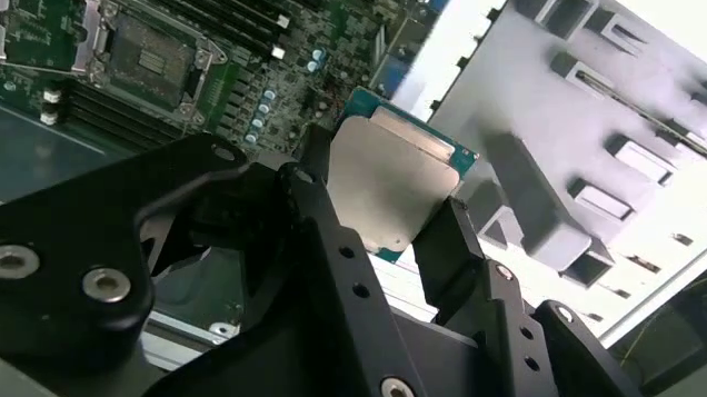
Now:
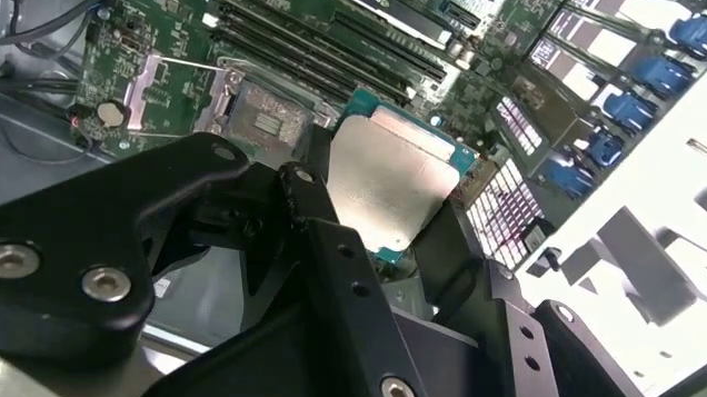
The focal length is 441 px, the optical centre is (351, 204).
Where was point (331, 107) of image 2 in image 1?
[214, 43]
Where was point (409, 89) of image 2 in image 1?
[285, 19]
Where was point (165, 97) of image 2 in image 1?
[44, 33]
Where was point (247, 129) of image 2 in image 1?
[132, 68]
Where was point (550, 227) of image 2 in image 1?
hidden
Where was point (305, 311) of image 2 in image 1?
on the gripper
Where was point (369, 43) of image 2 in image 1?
out of view
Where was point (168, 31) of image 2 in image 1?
out of view
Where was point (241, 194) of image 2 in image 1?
on the gripper
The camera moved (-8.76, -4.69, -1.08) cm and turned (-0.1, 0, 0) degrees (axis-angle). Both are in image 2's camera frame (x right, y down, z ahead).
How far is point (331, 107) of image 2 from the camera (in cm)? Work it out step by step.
Same point in image 1: (214, 43)
Lens distortion: small
Corrected for the turn = (214, 43) rotated by (0.1, 0, 0) degrees = (214, 42)
Disparity in x = 214 − 331 = -117 px
Pixels from centre = 214 − 351 = -137 px
Depth = (focal length × move right − pixels from centre × move ahead) / disparity = (441 × (-8.76) − (-137) × (-1.08)) / (-117) = (-3863.16 − 147.96) / (-117) = -4011.12 / (-117) = 34.3 cm
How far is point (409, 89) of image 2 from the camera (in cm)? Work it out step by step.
Same point in image 1: (285, 19)
Lens distortion: small
Corrected for the turn = (285, 19) rotated by (0.1, 0, 0) degrees = (285, 18)
Disparity in x = 285 − 409 = -124 px
Pixels from centre = 285 − 351 = -66 px
Depth = (focal length × move right − pixels from centre × move ahead) / disparity = (441 × (-8.76) − (-66) × (-1.08)) / (-124) = (-3863.16 − 71.28) / (-124) = -3934.44 / (-124) = 31.7 cm
